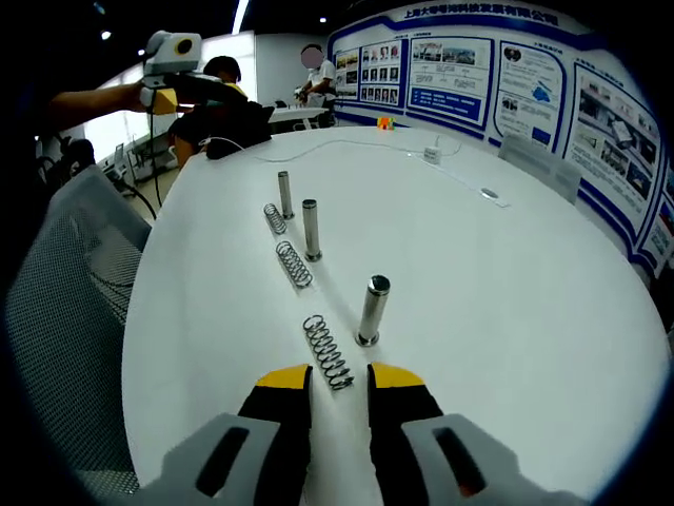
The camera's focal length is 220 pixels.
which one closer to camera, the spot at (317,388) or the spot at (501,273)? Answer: the spot at (317,388)
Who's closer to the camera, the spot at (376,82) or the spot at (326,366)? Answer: the spot at (326,366)
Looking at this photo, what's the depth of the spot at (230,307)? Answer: 16.1 centimeters
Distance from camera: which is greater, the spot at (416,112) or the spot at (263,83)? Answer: the spot at (263,83)
